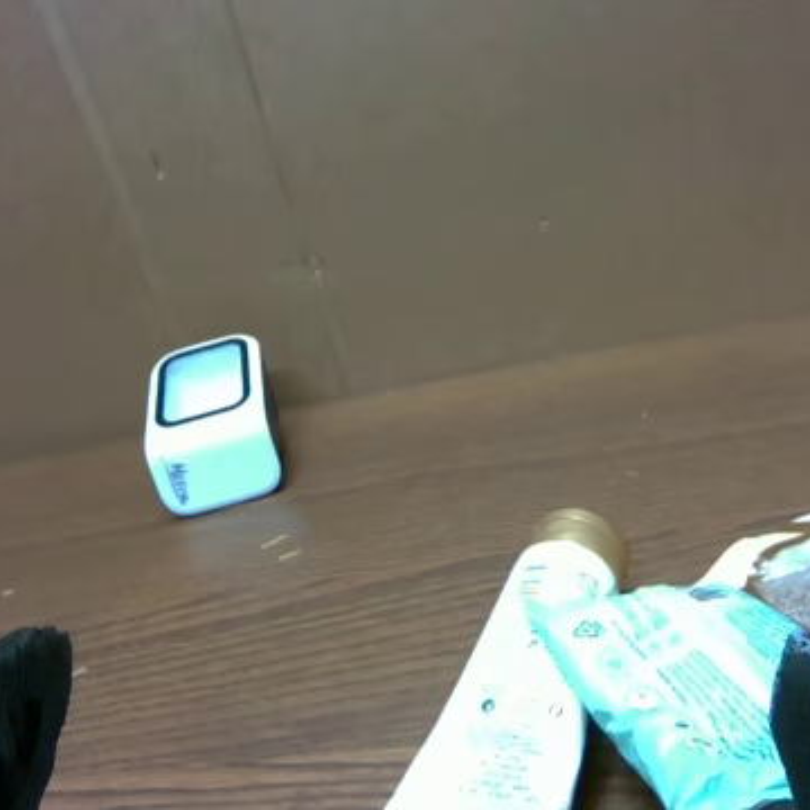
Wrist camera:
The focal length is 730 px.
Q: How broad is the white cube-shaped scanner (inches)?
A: 3.7 in
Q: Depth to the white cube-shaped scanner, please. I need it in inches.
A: 20.3 in
